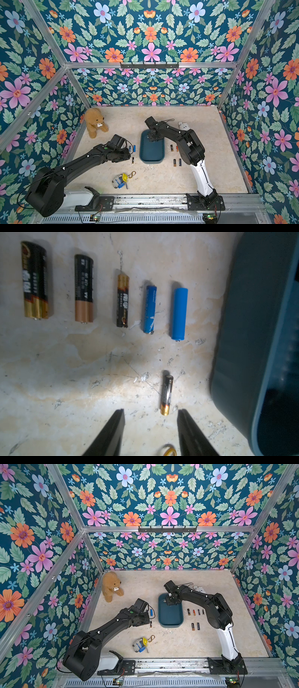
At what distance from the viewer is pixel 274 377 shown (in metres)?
0.185

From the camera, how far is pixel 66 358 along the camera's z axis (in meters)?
0.118

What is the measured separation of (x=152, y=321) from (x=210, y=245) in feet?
0.338

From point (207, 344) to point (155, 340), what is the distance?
0.068m

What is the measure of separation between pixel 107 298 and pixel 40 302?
4.9cm

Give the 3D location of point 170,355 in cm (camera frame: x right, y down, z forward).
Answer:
(2.5, 1.2, 14.3)

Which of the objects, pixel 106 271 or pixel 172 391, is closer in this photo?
pixel 106 271

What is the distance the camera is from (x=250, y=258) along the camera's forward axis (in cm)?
11.4

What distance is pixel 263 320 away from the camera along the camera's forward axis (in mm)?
94

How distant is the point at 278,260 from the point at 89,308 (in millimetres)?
148

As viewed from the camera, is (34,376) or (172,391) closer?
(34,376)

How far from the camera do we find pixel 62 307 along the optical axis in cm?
11.2

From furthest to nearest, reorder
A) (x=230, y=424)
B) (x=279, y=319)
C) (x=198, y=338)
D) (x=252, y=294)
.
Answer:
(x=230, y=424), (x=198, y=338), (x=252, y=294), (x=279, y=319)

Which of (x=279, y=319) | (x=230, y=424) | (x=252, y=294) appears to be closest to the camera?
(x=279, y=319)

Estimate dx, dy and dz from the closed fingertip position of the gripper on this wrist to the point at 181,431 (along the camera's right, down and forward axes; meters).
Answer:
(0.019, 0.009, -0.005)

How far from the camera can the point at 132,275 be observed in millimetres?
120

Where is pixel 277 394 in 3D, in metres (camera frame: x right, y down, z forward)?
(0.199, 0.073, 0.186)

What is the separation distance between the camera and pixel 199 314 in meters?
0.143

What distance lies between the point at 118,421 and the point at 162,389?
0.241 feet

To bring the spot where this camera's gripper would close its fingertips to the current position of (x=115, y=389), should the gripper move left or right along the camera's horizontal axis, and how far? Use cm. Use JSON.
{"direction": "left", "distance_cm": 3.9}

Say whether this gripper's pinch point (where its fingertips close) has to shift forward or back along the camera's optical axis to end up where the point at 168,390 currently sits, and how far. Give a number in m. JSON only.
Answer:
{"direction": "forward", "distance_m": 0.043}

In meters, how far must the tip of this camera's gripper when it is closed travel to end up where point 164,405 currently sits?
0.051

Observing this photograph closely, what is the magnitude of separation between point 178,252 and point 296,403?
249 millimetres

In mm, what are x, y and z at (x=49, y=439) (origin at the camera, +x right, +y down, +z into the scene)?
(-97, 88, 126)

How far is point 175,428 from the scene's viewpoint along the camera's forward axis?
16.0 cm

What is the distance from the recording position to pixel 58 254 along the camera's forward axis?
0.105m

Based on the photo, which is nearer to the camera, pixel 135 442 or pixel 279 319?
pixel 279 319
